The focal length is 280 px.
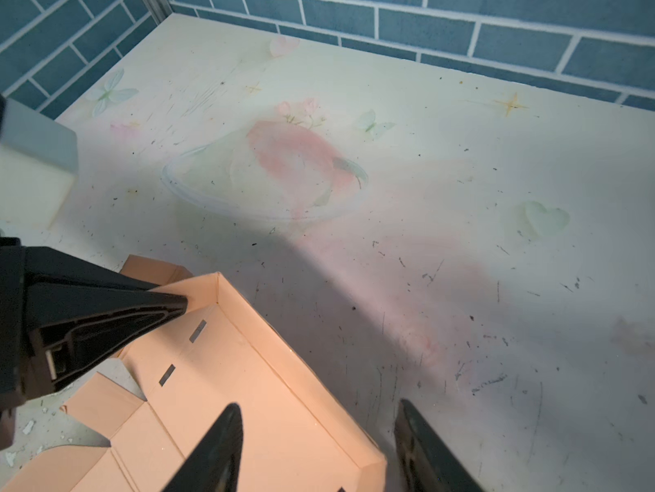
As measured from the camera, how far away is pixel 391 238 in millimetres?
274

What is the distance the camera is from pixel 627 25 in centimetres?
26.6

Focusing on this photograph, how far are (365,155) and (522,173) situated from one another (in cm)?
15.5

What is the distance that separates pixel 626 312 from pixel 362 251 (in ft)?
0.665

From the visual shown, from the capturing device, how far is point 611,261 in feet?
0.773

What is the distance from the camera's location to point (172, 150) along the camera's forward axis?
0.387 m

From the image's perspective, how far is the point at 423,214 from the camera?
0.919 ft

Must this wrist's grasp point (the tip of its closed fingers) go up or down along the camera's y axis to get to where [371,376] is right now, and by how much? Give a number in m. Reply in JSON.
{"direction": "down", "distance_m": 0.045}

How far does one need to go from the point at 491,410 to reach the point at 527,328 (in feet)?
0.218

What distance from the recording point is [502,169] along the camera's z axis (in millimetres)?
289

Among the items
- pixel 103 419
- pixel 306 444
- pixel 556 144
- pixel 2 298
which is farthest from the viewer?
pixel 556 144

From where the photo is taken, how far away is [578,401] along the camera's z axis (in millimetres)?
197

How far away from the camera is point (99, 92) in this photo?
0.493 meters

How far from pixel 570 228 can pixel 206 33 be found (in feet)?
2.030

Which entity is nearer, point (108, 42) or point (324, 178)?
point (324, 178)

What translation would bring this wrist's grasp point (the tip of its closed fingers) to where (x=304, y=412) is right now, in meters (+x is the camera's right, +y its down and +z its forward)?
(-0.011, 0.055, 0.097)

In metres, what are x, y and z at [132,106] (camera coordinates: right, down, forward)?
(-0.327, -0.217, 0.455)

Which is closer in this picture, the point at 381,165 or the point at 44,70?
the point at 381,165

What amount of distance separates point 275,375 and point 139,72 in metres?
0.575

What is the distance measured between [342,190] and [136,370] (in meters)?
0.259

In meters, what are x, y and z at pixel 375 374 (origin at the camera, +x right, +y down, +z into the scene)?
(0.038, 0.097, 0.223)

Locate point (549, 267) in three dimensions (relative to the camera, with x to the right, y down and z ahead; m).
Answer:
(0.184, 0.017, 0.240)

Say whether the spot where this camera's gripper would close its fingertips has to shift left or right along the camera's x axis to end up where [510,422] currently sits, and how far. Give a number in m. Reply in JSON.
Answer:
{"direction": "right", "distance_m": 0.134}

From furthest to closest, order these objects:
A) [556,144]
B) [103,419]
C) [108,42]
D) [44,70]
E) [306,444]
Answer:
[108,42]
[44,70]
[556,144]
[103,419]
[306,444]

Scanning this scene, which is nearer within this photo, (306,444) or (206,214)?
(306,444)

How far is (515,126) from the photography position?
31.0 cm

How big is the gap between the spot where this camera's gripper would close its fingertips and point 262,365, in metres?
0.119
